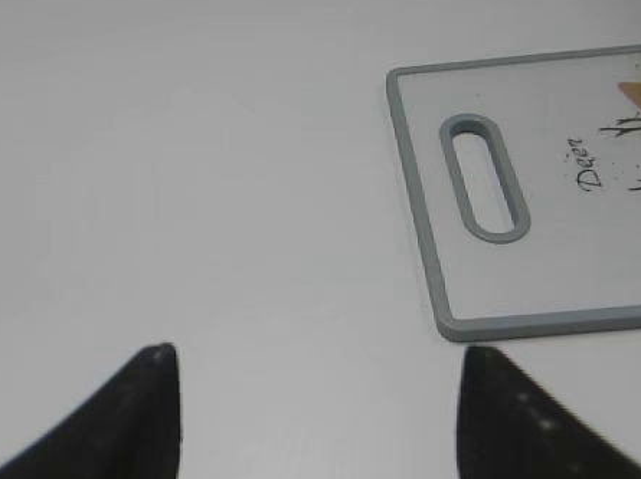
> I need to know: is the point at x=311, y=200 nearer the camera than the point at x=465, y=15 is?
yes
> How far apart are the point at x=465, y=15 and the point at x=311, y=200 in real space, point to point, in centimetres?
23
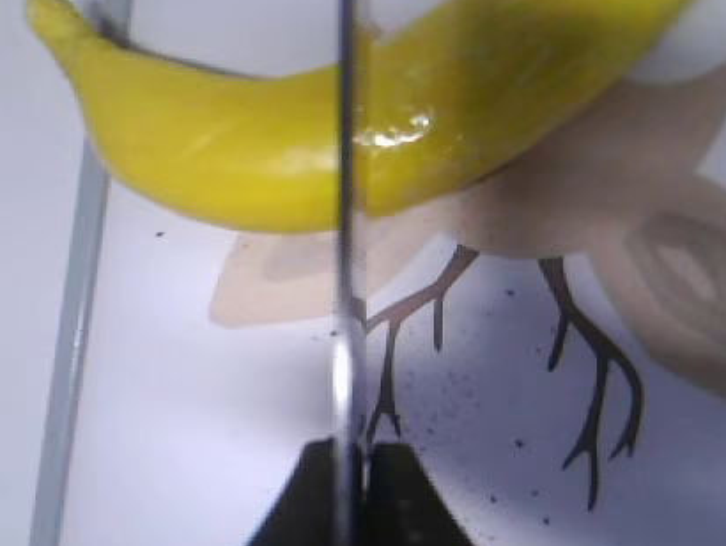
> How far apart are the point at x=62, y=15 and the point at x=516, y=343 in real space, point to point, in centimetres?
13
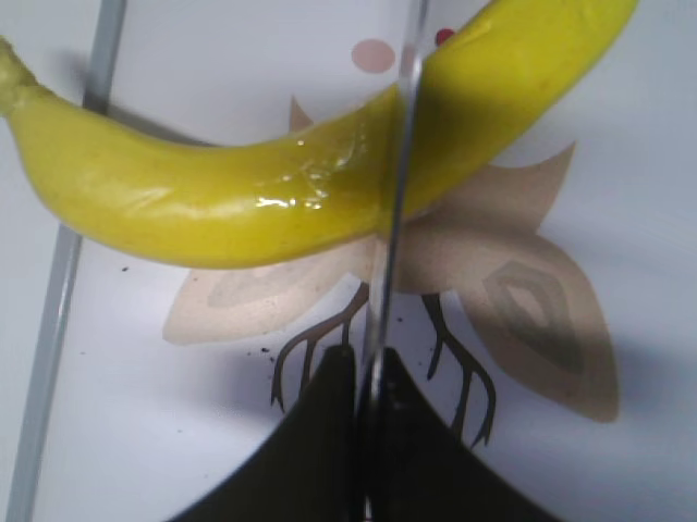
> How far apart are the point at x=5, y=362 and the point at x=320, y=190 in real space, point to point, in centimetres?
11
